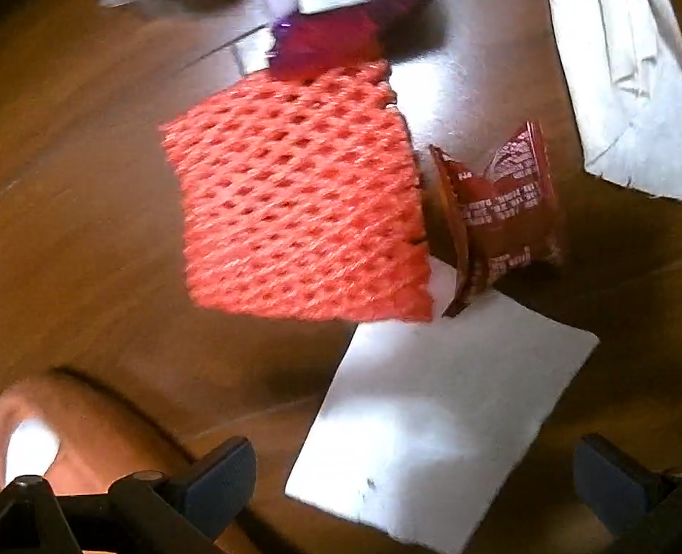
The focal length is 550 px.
Looking through the camera, pixel (328,180) is about 18 centimetres away.
Looking through the camera, the dark red wrapper at (506,207) is about 18 centimetres away.
Looking through the camera, pixel (361,436) is about 22 centimetres away.
Looking through the camera, pixel (277,349) is about 21 centimetres away.
